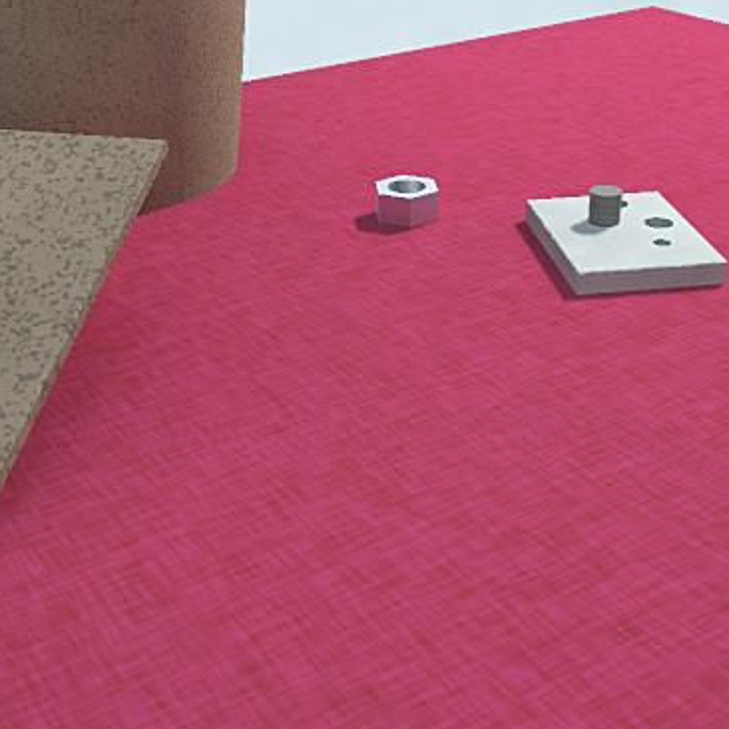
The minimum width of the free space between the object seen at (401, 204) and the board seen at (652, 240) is 38 mm.
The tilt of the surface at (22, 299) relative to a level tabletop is 21°.
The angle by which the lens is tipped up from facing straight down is 62°.
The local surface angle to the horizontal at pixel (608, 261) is 2°.
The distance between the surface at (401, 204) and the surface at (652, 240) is 107 mm.
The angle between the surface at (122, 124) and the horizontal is 83°.
